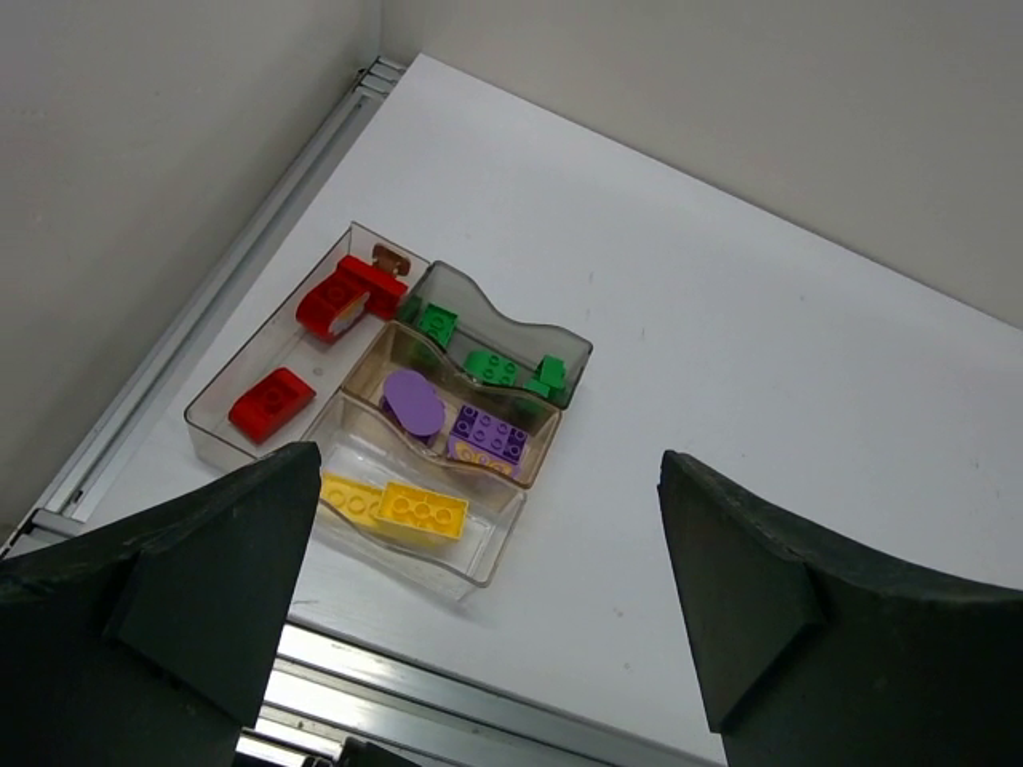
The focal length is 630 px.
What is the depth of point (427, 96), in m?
0.768
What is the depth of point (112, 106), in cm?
38.2
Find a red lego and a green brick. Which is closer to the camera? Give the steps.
Red lego: pixel (278, 398), depth ~ 48.3 cm
Green brick: pixel (491, 368), depth ~ 56.2 cm
Compare the depths: 48.3 < 56.2
Closer to the camera: red lego
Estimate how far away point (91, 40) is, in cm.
34.8
